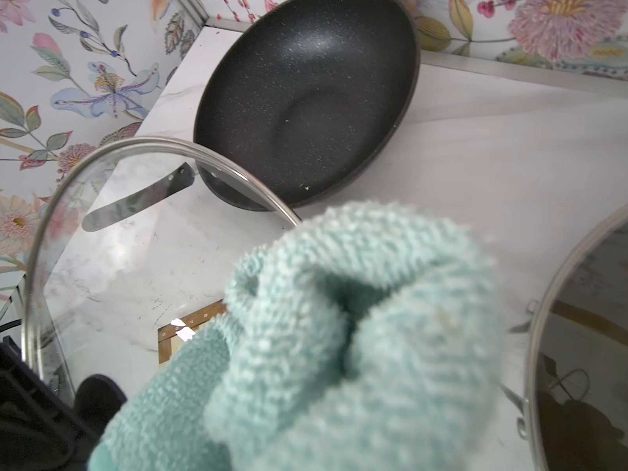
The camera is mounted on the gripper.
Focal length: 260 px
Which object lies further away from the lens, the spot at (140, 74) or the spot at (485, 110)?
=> The spot at (140, 74)
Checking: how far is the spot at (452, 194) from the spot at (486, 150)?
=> 6 cm
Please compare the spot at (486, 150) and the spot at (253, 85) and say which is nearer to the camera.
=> The spot at (486, 150)
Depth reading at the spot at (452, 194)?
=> 30 cm
